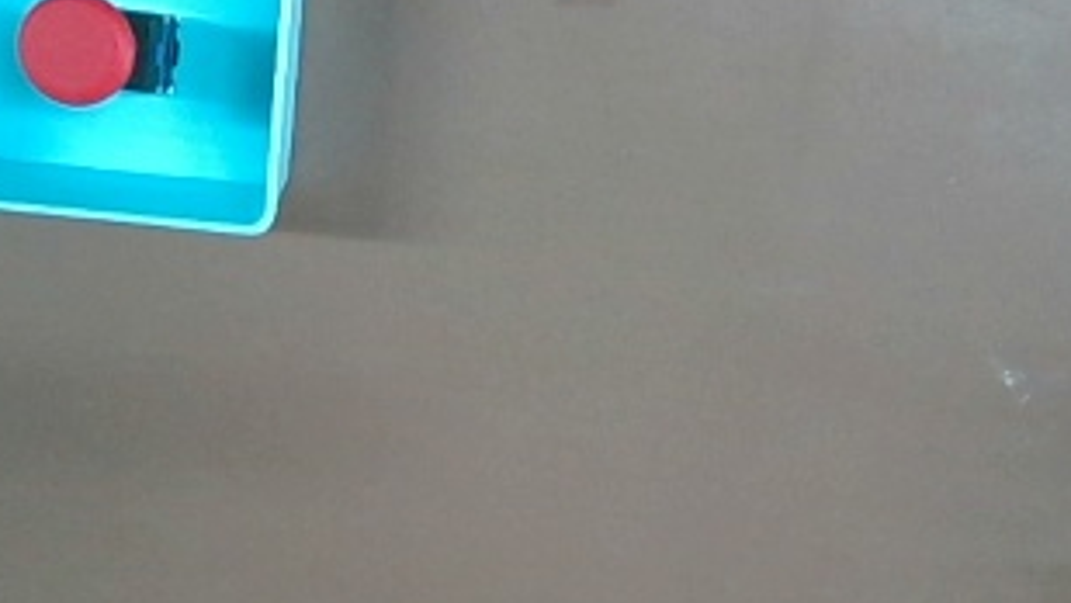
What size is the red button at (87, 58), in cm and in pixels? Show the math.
Actual size ≈ 3.9 cm
Edge pixels: (35, 6), (118, 89)
Size in pixels = √((118 - 35)² + (89 - 6)²) = 117 px
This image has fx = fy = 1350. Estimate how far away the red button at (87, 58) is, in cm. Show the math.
Distance = focal length · actual size / size in pixels = 1350 · 3.9 / 117 = 45.0 cm
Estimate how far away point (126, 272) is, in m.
0.544
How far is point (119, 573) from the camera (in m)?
0.562
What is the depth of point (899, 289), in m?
0.560
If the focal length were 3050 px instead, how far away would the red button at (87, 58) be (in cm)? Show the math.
Distance = focal length · actual size / size in pixels = 3050 · 3.9 / 117 = 101.7 cm
